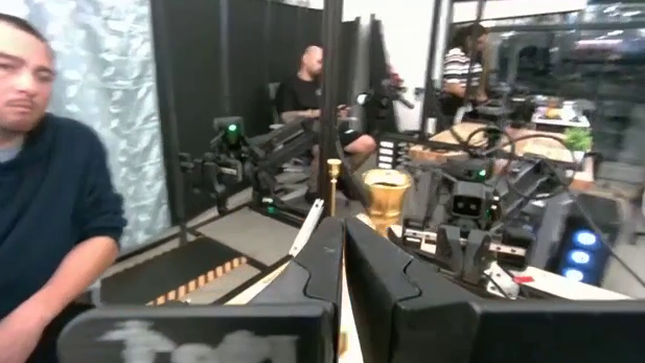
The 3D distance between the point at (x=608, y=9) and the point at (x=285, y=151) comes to 4.03m.
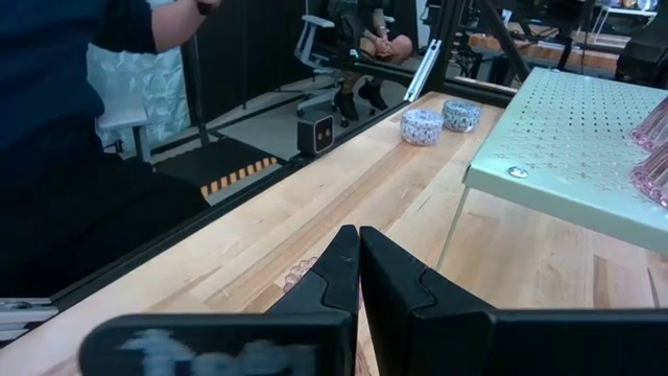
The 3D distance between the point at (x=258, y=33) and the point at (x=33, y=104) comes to 2.32m.
